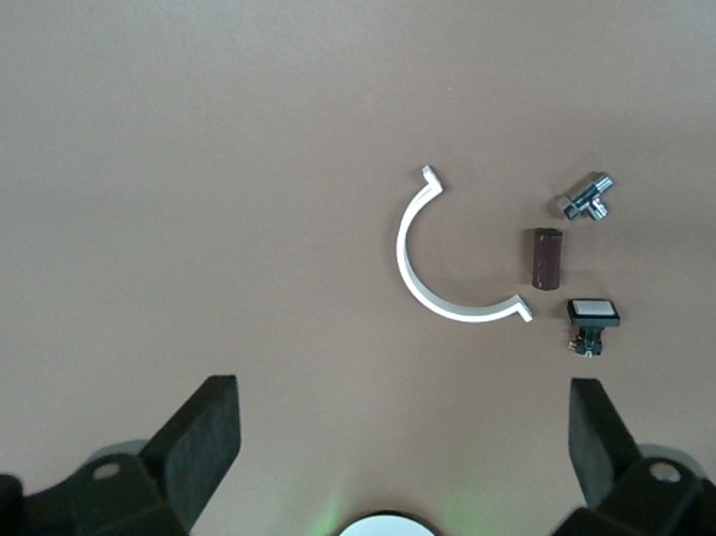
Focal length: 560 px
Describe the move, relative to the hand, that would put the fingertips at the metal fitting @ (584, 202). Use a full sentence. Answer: In gripper coordinates, the offset from the fingertips to the metal fitting @ (584, 202) is 6 in right, 1 in up and 16 in forward.
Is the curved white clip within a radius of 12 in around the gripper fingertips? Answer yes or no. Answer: No.
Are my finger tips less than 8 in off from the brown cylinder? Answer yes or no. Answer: No.
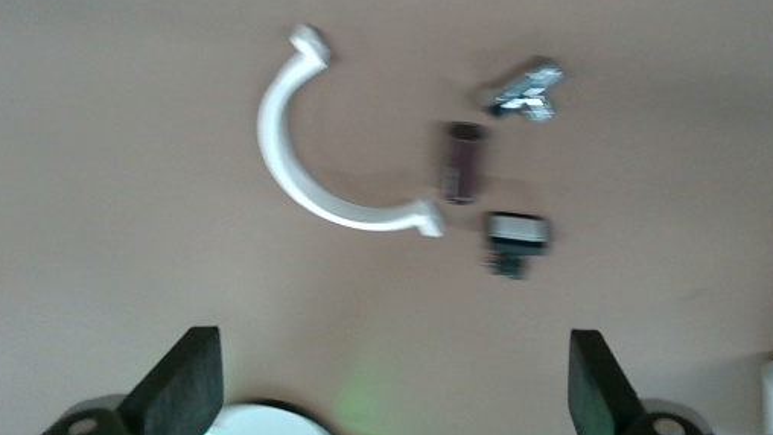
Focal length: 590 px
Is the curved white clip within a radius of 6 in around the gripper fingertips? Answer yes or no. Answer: No.
